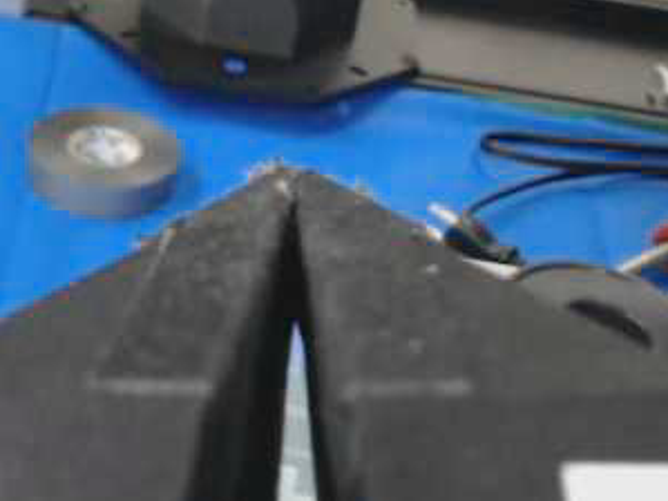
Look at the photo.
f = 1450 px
depth to the spot at column 137, row 350: 10.0 centimetres
Euclidean distance the spot at column 608, row 77 to the spot at column 425, row 370: 76.6 centimetres
the spot at column 137, row 350–the spot at column 602, row 10 distance: 83.1 centimetres
the spot at column 425, row 370 distance from lens: 9.6 centimetres
farther from lens, the spot at column 561, row 222 or the spot at column 608, row 77: The spot at column 608, row 77
the spot at column 490, row 459 z distance from camera: 8.3 centimetres
the spot at column 296, row 77 distance from viewpoint: 76.4 centimetres
